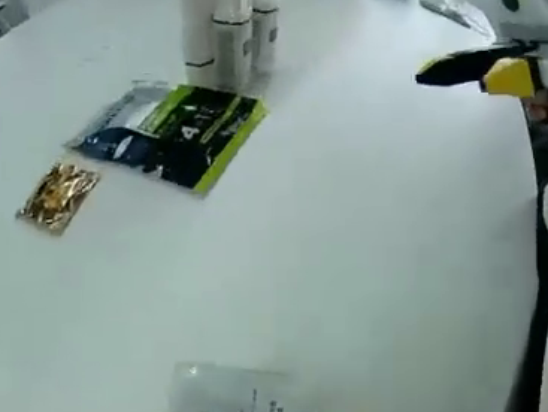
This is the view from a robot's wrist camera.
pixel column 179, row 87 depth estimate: 11.8 inches.
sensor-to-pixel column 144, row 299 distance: 7.1 inches.
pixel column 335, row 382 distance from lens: 6.4 inches.
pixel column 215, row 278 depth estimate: 7.6 inches.
